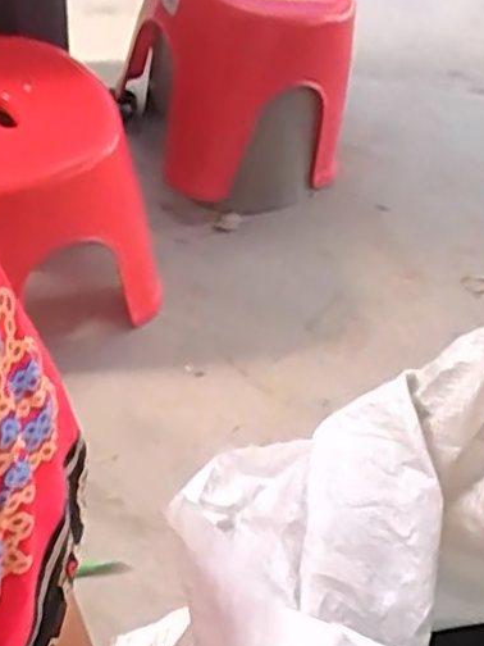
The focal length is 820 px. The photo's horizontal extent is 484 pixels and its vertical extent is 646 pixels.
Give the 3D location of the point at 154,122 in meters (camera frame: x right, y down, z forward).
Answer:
(-0.136, -0.309, 1.277)

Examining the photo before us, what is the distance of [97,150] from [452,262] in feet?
1.912

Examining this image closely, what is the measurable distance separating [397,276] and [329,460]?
0.906m

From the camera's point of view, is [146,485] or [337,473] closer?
[337,473]

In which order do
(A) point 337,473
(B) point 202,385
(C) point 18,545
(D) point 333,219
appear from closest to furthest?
(C) point 18,545 < (A) point 337,473 < (B) point 202,385 < (D) point 333,219

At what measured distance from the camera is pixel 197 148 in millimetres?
1265

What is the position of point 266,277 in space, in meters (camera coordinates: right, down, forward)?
(0.037, -0.067, 1.224)

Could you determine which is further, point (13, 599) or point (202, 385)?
point (202, 385)

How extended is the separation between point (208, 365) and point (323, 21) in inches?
19.24

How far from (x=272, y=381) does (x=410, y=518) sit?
28.78 inches

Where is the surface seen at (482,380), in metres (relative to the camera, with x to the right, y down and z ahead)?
(0.101, 0.024, 0.345)

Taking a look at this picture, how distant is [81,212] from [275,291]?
1.113ft

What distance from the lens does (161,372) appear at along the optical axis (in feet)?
3.640

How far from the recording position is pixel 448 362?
36.5cm

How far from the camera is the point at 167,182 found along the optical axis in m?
1.253

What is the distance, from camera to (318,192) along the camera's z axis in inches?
51.11

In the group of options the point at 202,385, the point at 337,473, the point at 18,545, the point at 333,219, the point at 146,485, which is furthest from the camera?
the point at 333,219

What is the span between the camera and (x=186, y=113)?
1.234 metres

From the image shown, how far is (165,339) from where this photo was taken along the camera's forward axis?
1.132m

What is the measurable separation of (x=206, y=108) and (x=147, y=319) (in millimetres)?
341

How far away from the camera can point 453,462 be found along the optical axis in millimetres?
357

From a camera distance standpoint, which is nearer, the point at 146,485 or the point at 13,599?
the point at 13,599

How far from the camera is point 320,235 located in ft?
4.255
